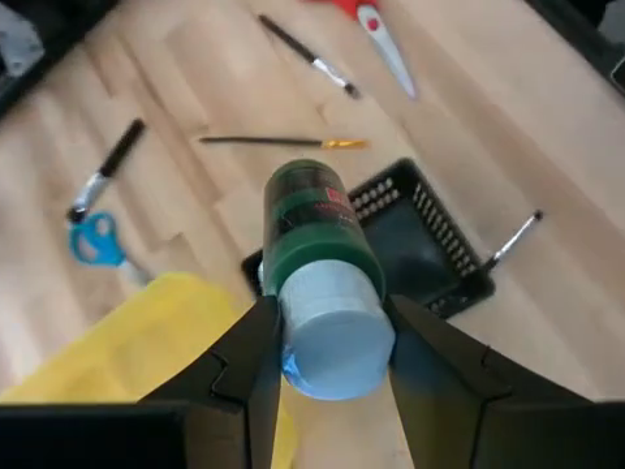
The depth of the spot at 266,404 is 7.4 cm.
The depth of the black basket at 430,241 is 34.4 cm.
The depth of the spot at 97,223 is 44.5 cm.
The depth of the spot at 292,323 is 8.9 cm.
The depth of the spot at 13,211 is 48.7 cm.
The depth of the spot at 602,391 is 30.0 cm.
